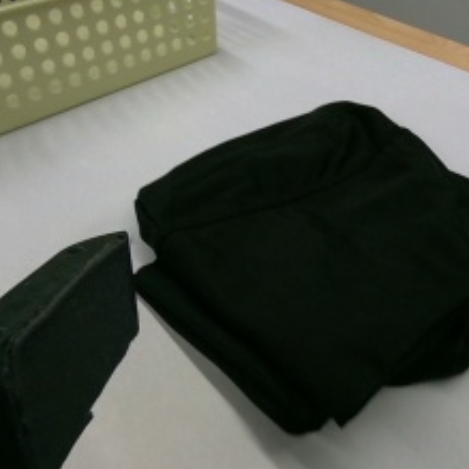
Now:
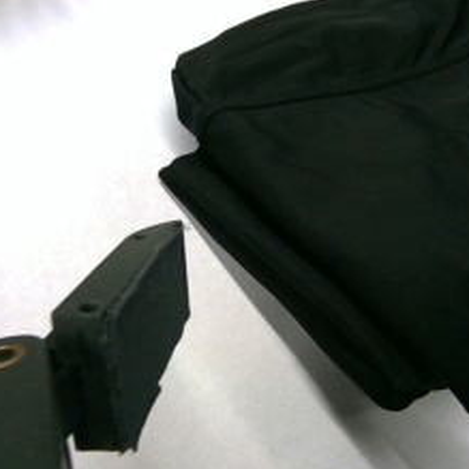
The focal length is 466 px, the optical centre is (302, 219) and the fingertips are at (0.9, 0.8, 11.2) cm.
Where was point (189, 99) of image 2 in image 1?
[148, 223]
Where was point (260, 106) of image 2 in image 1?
[201, 224]
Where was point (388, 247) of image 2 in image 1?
[294, 322]
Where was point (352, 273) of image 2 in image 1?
[268, 343]
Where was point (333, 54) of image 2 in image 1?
[256, 179]
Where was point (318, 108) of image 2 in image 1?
[244, 222]
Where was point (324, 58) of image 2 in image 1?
[249, 183]
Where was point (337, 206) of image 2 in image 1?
[258, 295]
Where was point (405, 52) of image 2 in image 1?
[310, 173]
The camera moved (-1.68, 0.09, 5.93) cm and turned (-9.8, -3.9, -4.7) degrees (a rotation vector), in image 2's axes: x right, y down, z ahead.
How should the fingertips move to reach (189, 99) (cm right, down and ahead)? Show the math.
Match in image 1: (148, 223)
Lens distortion: small
With the camera's turn undone = (148, 223) rotated by (9.8, 3.9, 4.7) degrees = (184, 132)
Shift in y = 132 − 99 = 33 px
Pixels from centre = 132 − 219 = -87 px
Depth = (focal length × move down − pixels from centre × move ahead) / shift = (466 × 0.09 − (-87) × 5.93) / 33 = (41.94 − (-515.91)) / 33 = 557.85 / 33 = 16.9 cm
Right of the camera = (x − centre x) × depth / focal length = (189 − 302) × 16.9 / 466 = -4.1 cm
Down from the camera = (y − centre y) × depth / focal length = (99 − 219) × 16.9 / 466 = -4.4 cm
Offset = (right, down, depth) − fingertips = (-4.1, -4.4, 16.9) − (0.9, 0.8, 11.2) = (-5.0, -5.2, 5.7) cm
Would the fingertips close on that exact spot? no
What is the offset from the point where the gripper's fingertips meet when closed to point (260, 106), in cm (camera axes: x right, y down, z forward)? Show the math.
Match in image 1: (201, 224)
Lens distortion: small
With the camera's turn undone = (201, 224) rotated by (9.8, 3.9, 4.7) degrees = (236, 137)
Shift in y = 137 − 106 = 31 px
Pixels from centre = 137 − 219 = -82 px
Depth = (focal length × move down − pixels from centre × move ahead) / shift = (466 × 0.09 − (-82) × 5.93) / 31 = (41.94 − (-486.26)) / 31 = 528.2 / 31 = 17.0 cm
Right of the camera = (x − centre x) × depth / focal length = (260 − 302) × 17.0 / 466 = -1.5 cm
Down from the camera = (y − centre y) × depth / focal length = (106 − 219) × 17.0 / 466 = -4.1 cm
Offset = (right, down, depth) − fingertips = (-1.5, -4.1, 17.0) − (0.9, 0.8, 11.2) = (-2.4, -4.9, 5.8) cm
Would the fingertips close on that exact spot? no
